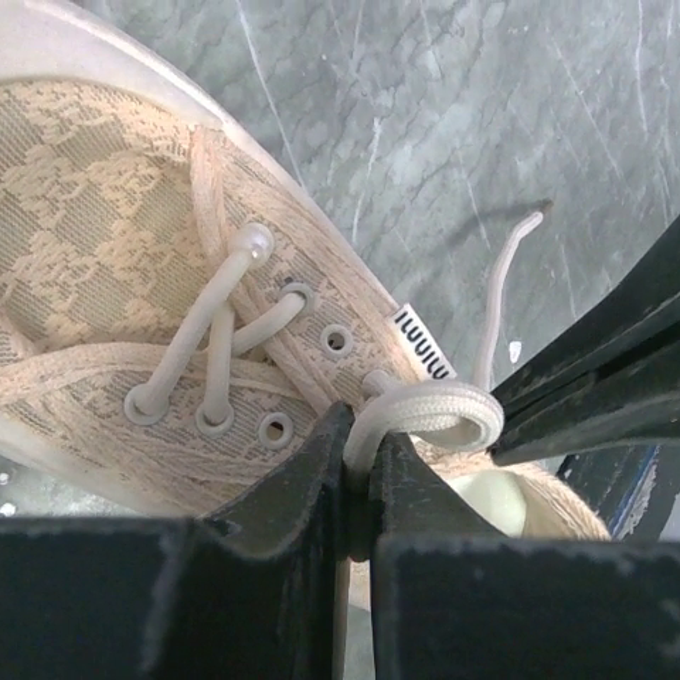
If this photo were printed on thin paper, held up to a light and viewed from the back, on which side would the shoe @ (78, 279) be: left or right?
right
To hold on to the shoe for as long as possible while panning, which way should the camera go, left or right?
left
